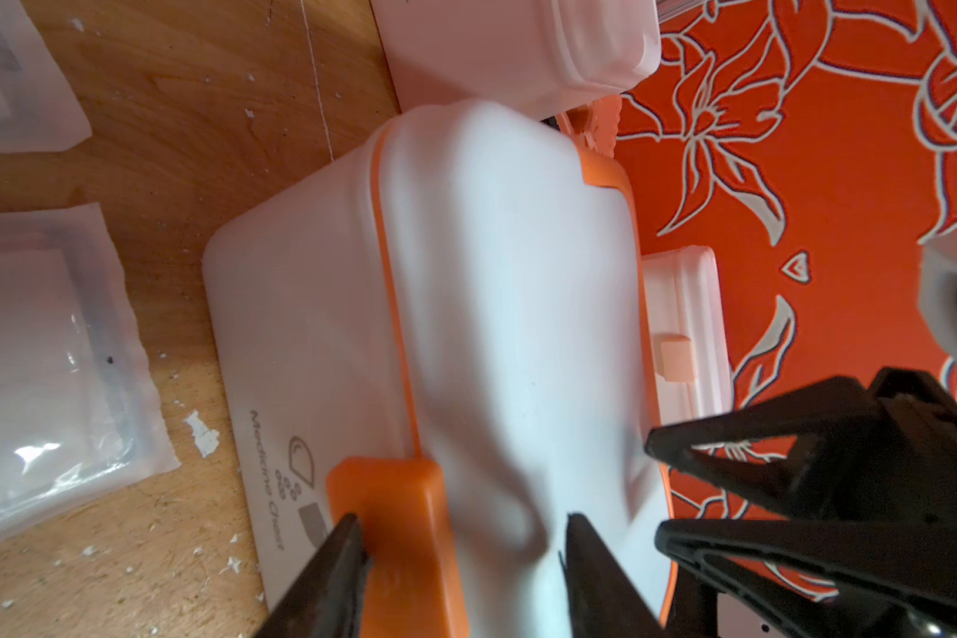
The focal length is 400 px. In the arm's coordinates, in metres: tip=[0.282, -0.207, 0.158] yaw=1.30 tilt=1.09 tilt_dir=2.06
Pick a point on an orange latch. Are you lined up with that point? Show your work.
Orange latch: at (391, 549)
Going straight down, the gripper lands at: (468, 533)
Gap right in the image ~ -0.010 m
Gap up in the image ~ -0.004 m
Image right, in the arm's axes = (cos(yaw), sin(yaw)) = (cos(1.30), sin(1.30)) = (0.267, 0.964)
Image up, in the arm's axes = (-sin(yaw), cos(yaw)) = (-0.964, 0.267)
Move = gap right * image right + gap up * image up = -0.010 * (0.267, 0.964) + (-0.004) * (-0.964, 0.267) = (0.001, -0.011) m
New position = tip + move = (0.282, -0.207) + (0.001, -0.011) = (0.283, -0.218) m
Length of the move = sqrt(0.001**2 + (-0.011)**2) = 0.011 m
Lined up (within 0.02 m)? 0.011 < 0.02, so yes
